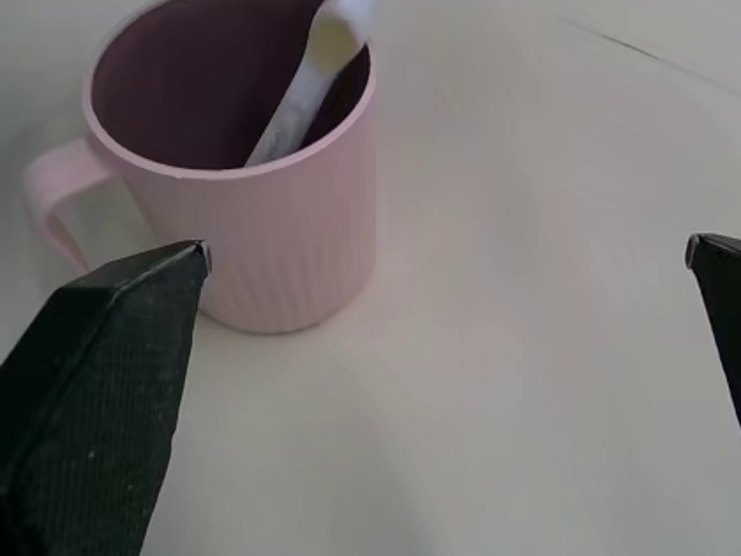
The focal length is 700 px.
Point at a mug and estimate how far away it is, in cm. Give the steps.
Pixel: (283, 246)
Edge pixels: (89, 77), (374, 205)
Size in the image = sqrt((374 - 89)**2 + (205 - 77)**2) = 312 px
Physical size ~ 9.1 cm
Depth = focal length * physical size / size in the image = 700 * 9.1 / 312 = 20.4 cm
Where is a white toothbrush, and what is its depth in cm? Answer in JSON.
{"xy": [330, 45], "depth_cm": 19.5}
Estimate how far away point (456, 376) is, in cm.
24.4
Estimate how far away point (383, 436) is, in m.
0.231
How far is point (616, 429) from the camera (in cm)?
23.1
